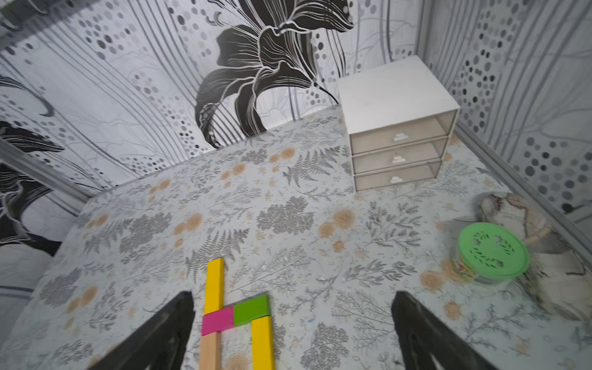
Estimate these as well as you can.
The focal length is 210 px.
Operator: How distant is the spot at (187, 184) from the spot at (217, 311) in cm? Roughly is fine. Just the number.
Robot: 37
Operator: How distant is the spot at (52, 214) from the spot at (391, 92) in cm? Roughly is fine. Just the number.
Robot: 102
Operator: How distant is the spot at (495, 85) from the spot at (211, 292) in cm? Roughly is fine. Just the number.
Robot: 66
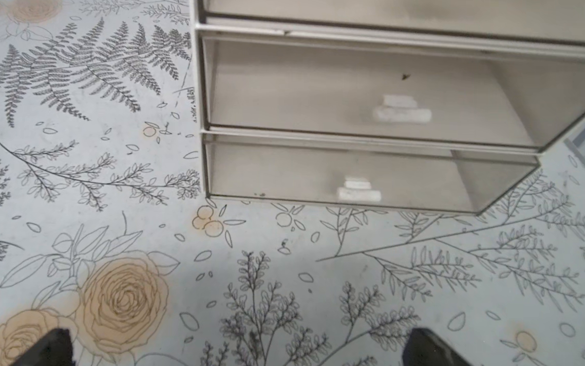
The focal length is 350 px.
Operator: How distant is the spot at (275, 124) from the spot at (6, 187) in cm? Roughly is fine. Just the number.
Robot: 15
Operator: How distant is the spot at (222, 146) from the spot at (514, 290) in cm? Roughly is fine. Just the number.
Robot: 15
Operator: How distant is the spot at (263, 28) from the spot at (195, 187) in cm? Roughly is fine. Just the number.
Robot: 10
